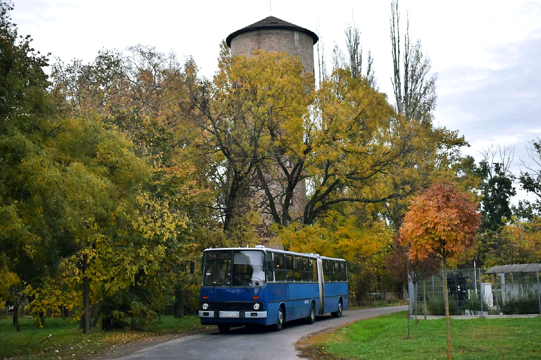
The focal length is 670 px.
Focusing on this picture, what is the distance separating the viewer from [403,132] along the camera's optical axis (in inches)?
1374

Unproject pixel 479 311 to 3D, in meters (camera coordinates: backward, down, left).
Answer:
(-29.20, 5.76, -9.14)

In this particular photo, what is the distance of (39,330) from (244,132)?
49.8 feet

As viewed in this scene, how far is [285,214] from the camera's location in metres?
36.7

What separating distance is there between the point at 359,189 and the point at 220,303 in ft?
50.9

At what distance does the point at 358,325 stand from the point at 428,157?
15.8 metres

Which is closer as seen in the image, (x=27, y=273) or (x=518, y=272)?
(x=27, y=273)

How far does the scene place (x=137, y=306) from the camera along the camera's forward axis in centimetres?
2353

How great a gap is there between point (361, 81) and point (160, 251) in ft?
62.0

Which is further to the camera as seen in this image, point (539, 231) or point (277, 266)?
point (539, 231)

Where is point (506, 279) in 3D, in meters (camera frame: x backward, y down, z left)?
(-31.61, 4.72, -11.15)

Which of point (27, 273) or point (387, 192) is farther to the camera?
point (387, 192)

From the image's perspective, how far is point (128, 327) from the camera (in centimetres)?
2403

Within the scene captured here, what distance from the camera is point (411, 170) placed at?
36.4m

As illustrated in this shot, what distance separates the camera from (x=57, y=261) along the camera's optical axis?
18859 millimetres

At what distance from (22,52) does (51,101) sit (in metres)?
1.31

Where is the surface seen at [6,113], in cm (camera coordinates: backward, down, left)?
(-1495, -148, 591)

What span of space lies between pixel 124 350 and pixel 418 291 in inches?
741

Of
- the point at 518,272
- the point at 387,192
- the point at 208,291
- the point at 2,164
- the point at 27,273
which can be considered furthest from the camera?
the point at 387,192

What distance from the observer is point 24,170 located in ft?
46.0

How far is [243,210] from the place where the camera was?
3069 centimetres

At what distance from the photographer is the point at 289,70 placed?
35.4 metres

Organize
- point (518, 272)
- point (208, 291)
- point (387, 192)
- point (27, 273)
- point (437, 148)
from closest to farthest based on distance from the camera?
point (27, 273)
point (208, 291)
point (518, 272)
point (387, 192)
point (437, 148)
